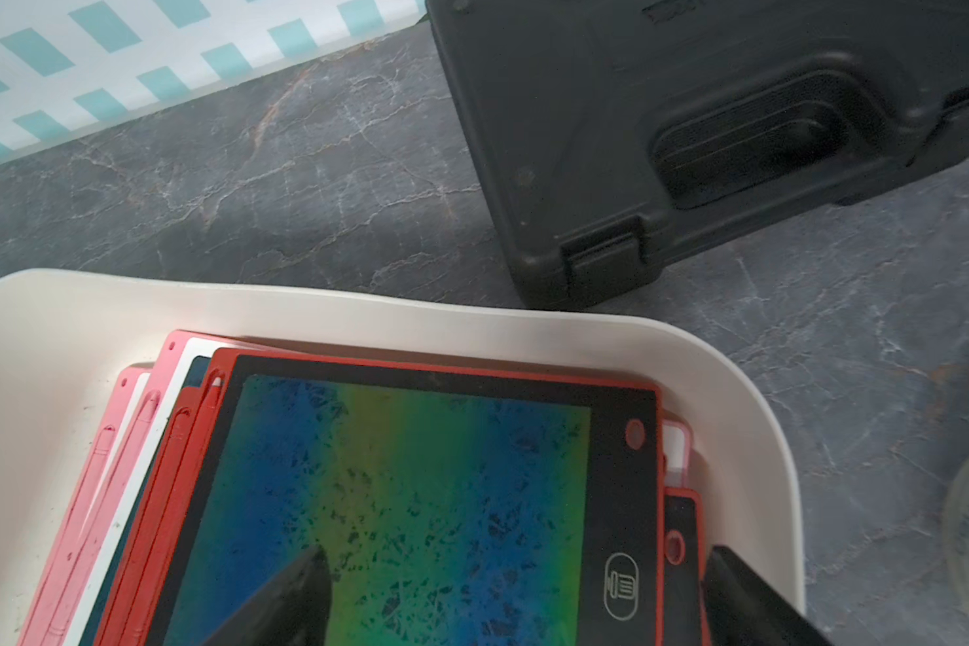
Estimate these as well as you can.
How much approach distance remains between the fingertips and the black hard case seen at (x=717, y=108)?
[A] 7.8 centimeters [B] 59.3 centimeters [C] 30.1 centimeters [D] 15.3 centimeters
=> D
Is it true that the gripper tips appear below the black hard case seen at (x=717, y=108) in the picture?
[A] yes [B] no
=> A
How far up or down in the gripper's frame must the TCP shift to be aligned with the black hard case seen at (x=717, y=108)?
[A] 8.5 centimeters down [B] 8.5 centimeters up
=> B
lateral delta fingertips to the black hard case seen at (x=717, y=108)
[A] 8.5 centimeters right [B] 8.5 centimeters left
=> A
